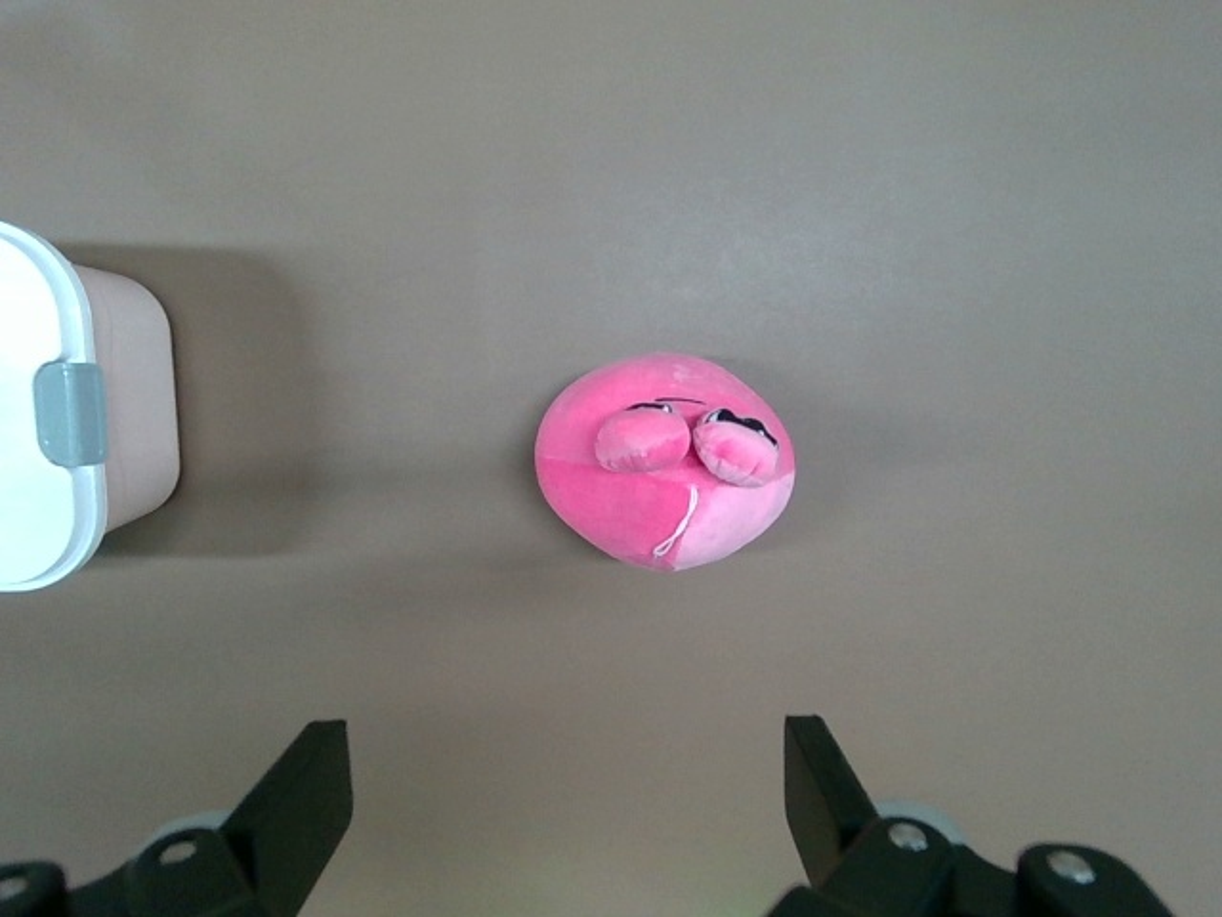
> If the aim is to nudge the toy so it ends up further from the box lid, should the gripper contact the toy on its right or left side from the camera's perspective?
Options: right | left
left
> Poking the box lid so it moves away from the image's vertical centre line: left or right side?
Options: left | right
right
